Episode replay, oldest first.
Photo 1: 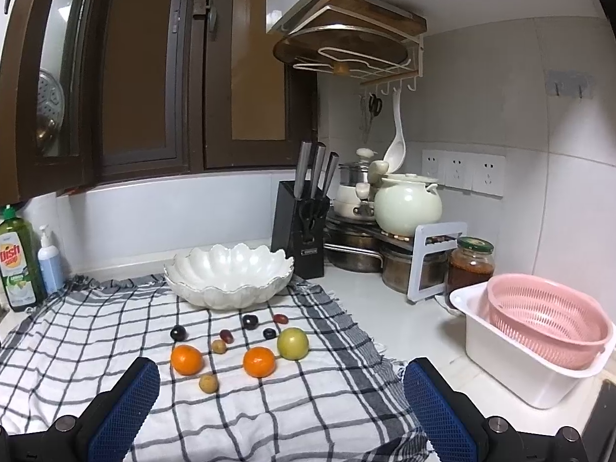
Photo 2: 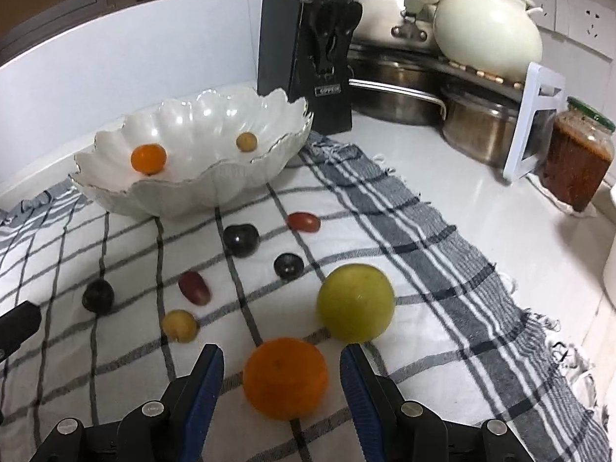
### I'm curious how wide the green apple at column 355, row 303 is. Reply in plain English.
47 mm wide.

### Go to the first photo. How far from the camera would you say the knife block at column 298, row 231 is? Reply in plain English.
Depth: 699 mm.

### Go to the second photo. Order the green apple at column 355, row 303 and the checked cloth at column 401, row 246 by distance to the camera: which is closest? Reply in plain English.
The closer one is the green apple.

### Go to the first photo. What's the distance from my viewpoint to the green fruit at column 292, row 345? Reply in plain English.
Somewhere near 430 mm.

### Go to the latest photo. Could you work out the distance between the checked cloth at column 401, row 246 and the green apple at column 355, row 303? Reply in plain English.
The distance is about 102 mm.

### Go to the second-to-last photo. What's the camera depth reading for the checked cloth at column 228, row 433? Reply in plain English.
305 mm.

